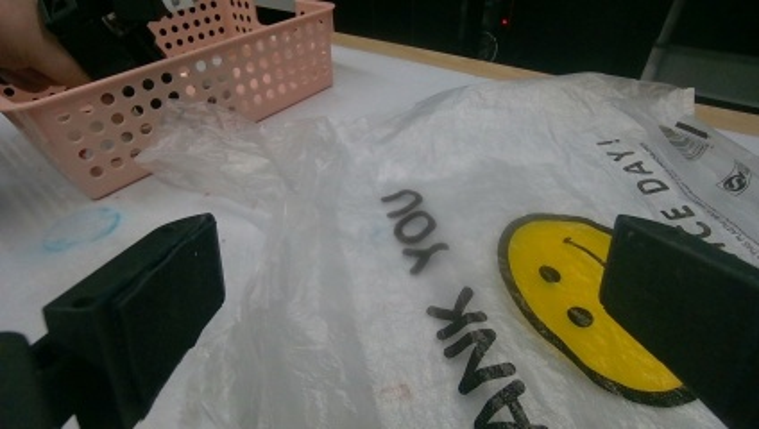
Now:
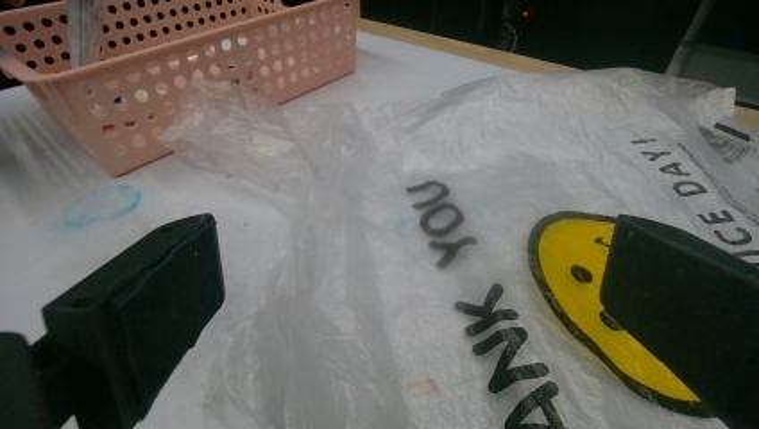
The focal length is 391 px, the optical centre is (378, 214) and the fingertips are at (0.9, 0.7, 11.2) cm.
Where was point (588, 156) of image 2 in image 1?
[556, 159]
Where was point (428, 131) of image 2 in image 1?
[402, 141]
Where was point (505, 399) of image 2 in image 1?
[474, 399]
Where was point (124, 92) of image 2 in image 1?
[100, 116]
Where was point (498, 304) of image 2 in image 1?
[467, 307]
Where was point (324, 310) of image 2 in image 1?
[298, 321]
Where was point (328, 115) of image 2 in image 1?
[303, 130]
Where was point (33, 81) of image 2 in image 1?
[10, 110]
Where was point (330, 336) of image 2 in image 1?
[302, 346]
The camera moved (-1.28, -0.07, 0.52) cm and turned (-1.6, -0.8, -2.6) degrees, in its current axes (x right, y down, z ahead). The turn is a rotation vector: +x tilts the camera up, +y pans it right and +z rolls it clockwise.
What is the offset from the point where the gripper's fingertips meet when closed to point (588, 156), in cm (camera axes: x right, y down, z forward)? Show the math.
Match in image 1: (556, 159)
Lens distortion: small
With the camera's turn undone = (556, 159) rotated by (1.6, 0.8, 2.6) degrees = (566, 156)
Parallax in x = 566 − 588 = -22 px
Pixels from centre = 566 − 378 = 188 px
Depth = (focal length × move right − pixels from centre × move ahead) / parallax = (391 × (-1.28) − 188 × 0.52) / (-22) = (-500.48 − 97.76) / (-22) = -598.24 / (-22) = 27.2 cm
Right of the camera = (x − centre x) × depth / focal length = (588 − 378) × 27.2 / 391 = 14.6 cm
Down from the camera = (y − centre y) × depth / focal length = (156 − 214) × 27.2 / 391 = -4.0 cm
Offset = (right, down, depth) − fingertips = (14.6, -4.0, 27.2) − (0.9, 0.7, 11.2) = (13.7, -4.7, 16.0) cm
Between the fingers? no
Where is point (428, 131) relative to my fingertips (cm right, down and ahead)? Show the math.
Match in image 1: (402, 141)
Lens distortion: small
With the camera's turn undone = (402, 141) rotated by (1.6, 0.8, 2.6) degrees = (411, 131)
Parallax in x = 411 − 428 = -17 px
Pixels from centre = 411 − 378 = 33 px
Depth = (focal length × move right − pixels from centre × move ahead) / parallax = (391 × (-1.28) − 33 × 0.52) / (-17) = (-500.48 − 17.16) / (-17) = -517.64 / (-17) = 30.4 cm
Right of the camera = (x − centre x) × depth / focal length = (428 − 378) × 30.4 / 391 = 3.9 cm
Down from the camera = (y − centre y) × depth / focal length = (131 − 214) × 30.4 / 391 = -6.5 cm
Offset = (right, down, depth) − fingertips = (3.9, -6.5, 30.4) − (0.9, 0.7, 11.2) = (3.0, -7.2, 19.2) cm
Between the fingers? no
